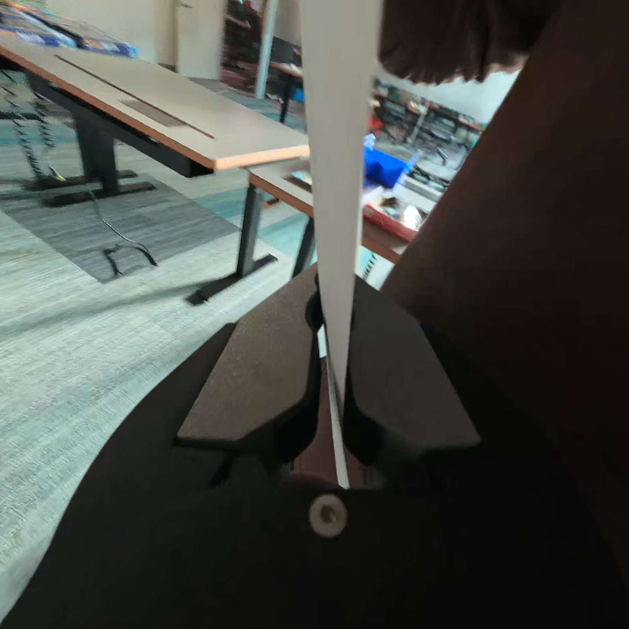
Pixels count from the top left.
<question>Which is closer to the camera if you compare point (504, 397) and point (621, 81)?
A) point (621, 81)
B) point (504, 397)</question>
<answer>B</answer>
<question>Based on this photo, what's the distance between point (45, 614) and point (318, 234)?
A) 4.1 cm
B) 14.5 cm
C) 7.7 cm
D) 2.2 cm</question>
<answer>C</answer>
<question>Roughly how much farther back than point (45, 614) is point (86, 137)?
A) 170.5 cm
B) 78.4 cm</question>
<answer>A</answer>
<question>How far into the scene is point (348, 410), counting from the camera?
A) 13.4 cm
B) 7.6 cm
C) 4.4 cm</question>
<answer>B</answer>
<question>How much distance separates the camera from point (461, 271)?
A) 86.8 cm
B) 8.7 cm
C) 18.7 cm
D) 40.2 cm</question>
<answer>C</answer>
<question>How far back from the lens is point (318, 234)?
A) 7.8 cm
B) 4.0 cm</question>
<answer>A</answer>
